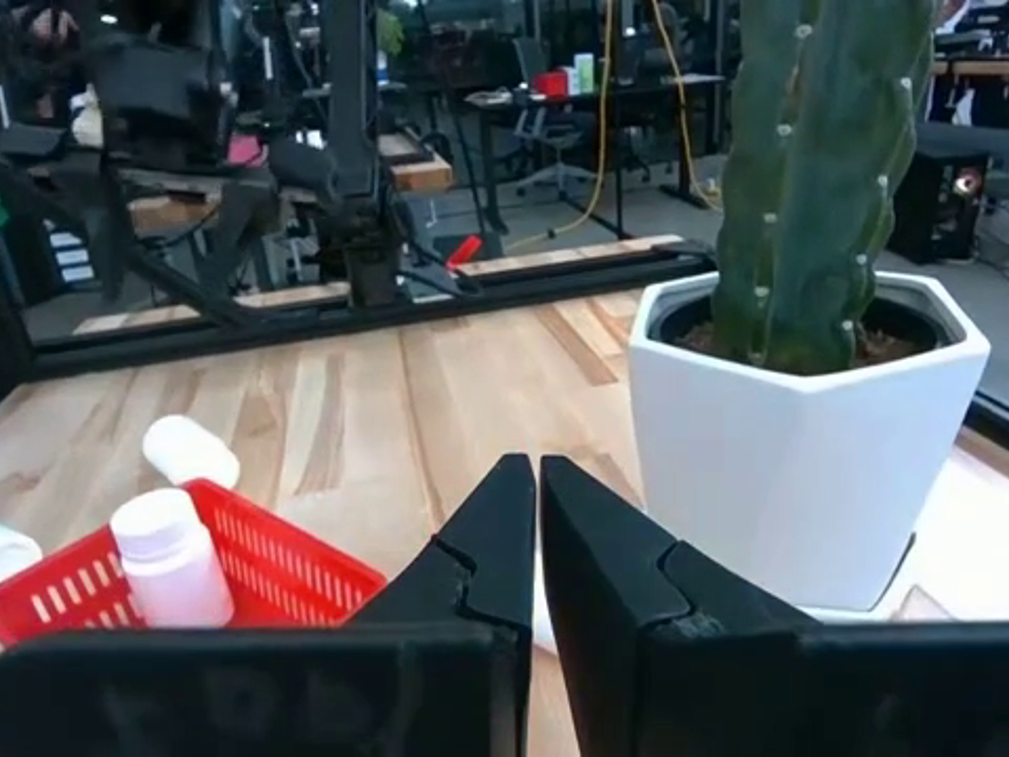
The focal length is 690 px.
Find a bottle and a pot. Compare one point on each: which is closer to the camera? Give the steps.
Bottle: at (167, 554), depth ≈ 30.8 cm
Pot: at (793, 461), depth ≈ 24.7 cm
Comparison: 24.7 < 30.8
Closer: pot
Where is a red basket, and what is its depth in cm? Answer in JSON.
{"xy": [299, 581], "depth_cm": 32.1}
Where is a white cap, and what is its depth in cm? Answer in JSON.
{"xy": [186, 453], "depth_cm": 44.8}
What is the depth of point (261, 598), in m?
0.347
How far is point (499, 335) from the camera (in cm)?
66.4
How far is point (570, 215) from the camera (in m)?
4.161
